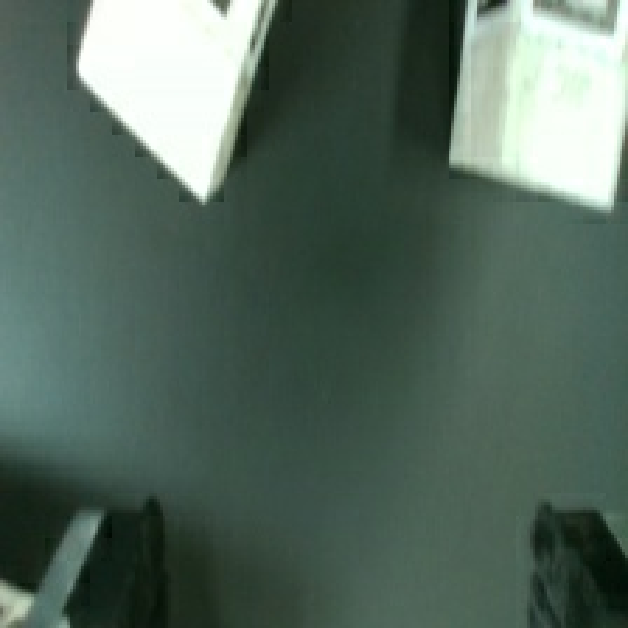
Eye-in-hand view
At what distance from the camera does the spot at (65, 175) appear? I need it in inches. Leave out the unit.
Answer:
5.0
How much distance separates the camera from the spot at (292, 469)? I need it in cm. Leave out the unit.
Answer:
14.4
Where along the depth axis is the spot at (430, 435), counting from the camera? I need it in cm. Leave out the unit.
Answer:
14.5
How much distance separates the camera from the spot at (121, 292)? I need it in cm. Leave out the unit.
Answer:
13.2
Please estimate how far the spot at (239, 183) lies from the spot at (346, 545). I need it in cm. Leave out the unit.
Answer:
7.5
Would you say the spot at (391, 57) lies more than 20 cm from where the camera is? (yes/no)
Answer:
No
